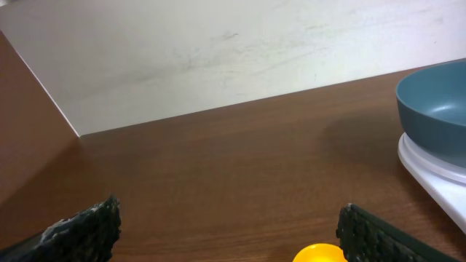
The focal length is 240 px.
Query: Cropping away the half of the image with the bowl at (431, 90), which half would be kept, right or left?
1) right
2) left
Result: 2
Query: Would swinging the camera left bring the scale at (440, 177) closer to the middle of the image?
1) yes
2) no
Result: 2
